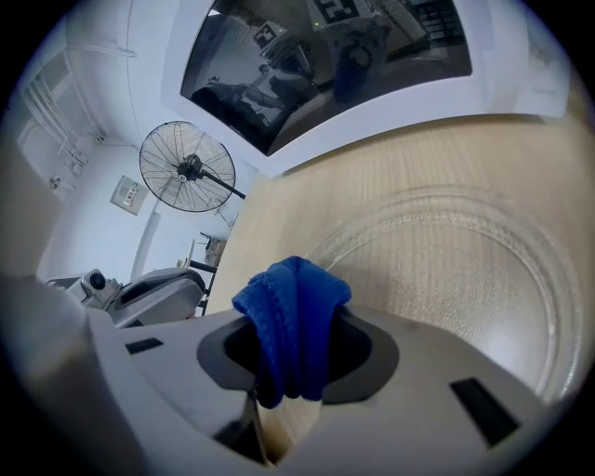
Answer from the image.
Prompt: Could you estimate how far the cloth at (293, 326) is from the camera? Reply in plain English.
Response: From the lens, the cloth at (293, 326) is about 0.079 m away.

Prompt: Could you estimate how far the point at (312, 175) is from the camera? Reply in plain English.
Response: From the lens, the point at (312, 175) is about 0.205 m away.

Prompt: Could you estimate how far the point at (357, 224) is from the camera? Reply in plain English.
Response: From the lens, the point at (357, 224) is about 0.121 m away.

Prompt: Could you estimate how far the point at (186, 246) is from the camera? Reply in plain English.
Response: From the lens, the point at (186, 246) is about 1.939 m away.

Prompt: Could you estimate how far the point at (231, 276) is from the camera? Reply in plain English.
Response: From the lens, the point at (231, 276) is about 0.262 m away.

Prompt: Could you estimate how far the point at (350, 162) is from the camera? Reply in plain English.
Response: From the lens, the point at (350, 162) is about 0.160 m away.

